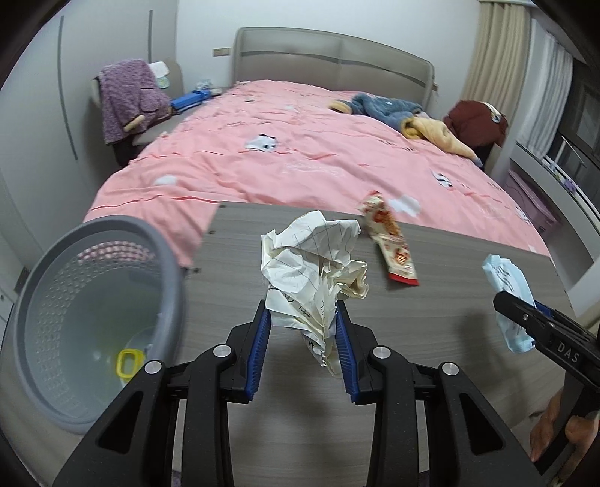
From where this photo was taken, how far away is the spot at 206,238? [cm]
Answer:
25.2 cm
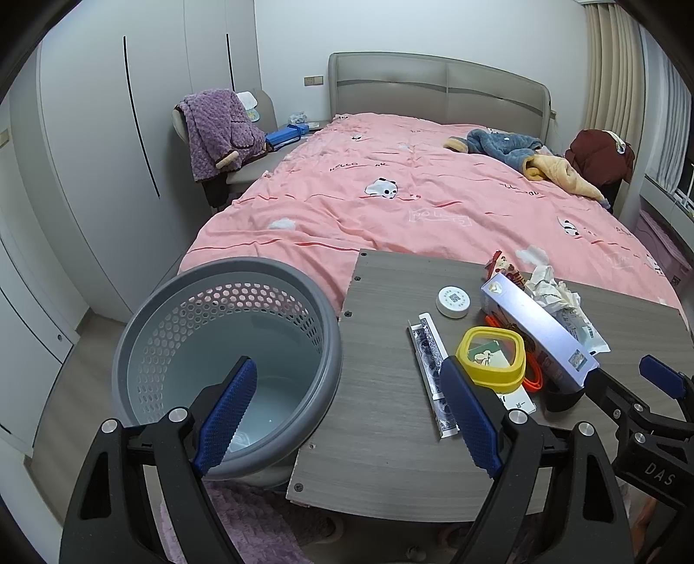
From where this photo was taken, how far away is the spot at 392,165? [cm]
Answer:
79.7 cm
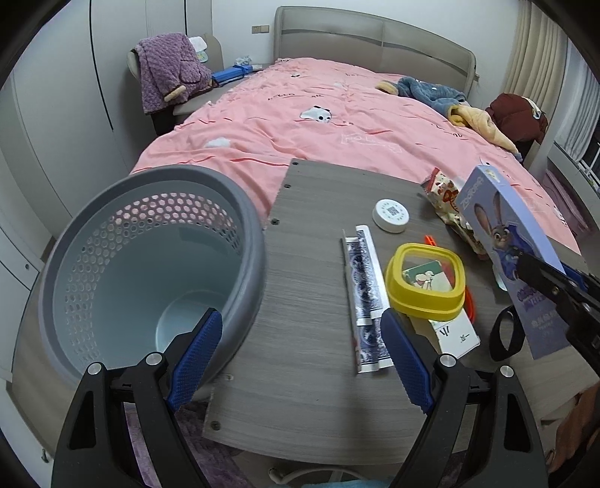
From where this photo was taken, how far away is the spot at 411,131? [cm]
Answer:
53.7 cm
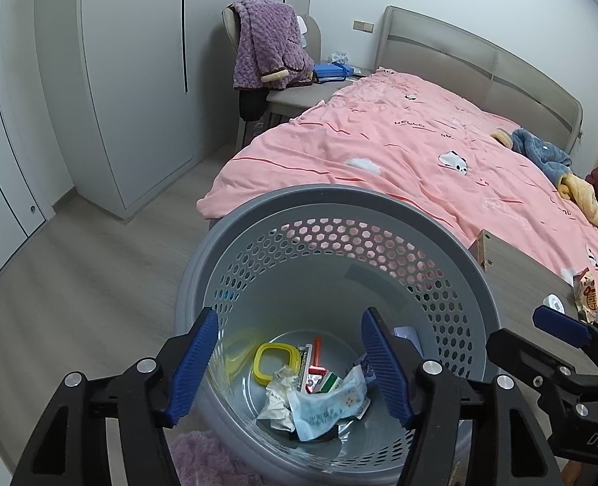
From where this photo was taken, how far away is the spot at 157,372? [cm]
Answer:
6.8 cm
